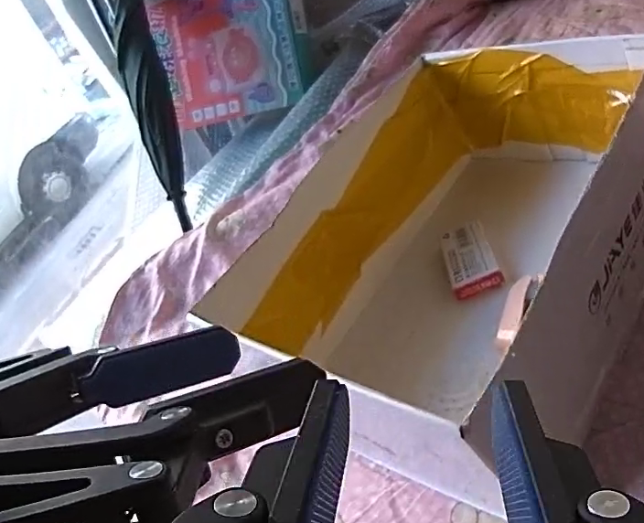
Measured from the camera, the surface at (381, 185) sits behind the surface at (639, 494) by 0.231 meters.
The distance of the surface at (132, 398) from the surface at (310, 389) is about 0.074 meters.
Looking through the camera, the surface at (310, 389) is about 0.158 meters away.
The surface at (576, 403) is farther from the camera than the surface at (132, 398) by 0.072 meters.
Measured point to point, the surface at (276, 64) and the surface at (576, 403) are 0.738 meters apart.
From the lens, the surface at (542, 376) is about 0.230 meters away.
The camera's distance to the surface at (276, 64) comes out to 0.857 meters.
